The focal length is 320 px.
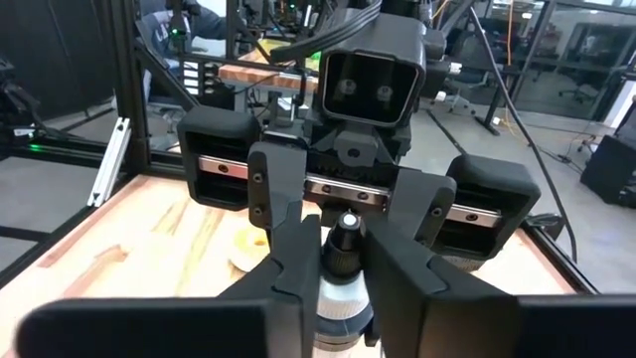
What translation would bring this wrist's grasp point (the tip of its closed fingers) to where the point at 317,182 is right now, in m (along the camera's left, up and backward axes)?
(0.010, 0.016, -0.066)

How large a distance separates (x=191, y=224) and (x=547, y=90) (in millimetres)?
5487

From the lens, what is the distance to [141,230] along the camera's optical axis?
0.463m

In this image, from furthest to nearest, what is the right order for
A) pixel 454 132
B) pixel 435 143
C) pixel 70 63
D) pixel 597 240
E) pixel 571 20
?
1. pixel 571 20
2. pixel 454 132
3. pixel 435 143
4. pixel 70 63
5. pixel 597 240

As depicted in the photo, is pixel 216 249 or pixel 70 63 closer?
pixel 216 249

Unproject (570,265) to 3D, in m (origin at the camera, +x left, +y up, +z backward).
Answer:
(-0.393, -0.136, -0.496)

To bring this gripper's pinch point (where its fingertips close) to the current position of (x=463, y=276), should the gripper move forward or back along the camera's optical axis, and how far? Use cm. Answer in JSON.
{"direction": "back", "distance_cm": 4.5}

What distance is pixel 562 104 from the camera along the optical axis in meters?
4.569

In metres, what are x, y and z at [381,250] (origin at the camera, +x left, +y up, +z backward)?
(-0.016, -0.018, -0.081)

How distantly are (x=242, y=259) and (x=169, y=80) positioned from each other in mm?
314

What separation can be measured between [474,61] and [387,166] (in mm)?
4626

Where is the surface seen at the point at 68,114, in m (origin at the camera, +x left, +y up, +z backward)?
(2.091, 0.521, -2.693)

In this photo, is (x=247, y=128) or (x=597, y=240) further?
(x=597, y=240)

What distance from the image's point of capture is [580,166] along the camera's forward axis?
3.296 m

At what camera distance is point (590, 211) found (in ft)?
8.213

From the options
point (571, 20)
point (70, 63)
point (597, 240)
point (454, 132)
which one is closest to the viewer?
point (597, 240)

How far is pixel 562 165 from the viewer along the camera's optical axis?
3.342 metres

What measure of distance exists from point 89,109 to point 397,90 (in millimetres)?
3496

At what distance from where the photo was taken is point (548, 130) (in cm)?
427.1

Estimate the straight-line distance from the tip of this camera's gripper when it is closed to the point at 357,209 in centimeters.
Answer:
7.5

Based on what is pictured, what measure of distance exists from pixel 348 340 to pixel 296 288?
63 millimetres

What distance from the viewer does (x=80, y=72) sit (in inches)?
108.10

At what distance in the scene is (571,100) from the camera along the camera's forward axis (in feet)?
14.861

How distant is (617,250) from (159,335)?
2854 mm

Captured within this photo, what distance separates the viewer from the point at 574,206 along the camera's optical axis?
255.7 centimetres

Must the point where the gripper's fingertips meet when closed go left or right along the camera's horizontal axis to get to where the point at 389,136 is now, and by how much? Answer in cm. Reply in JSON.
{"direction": "right", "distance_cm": 2.8}
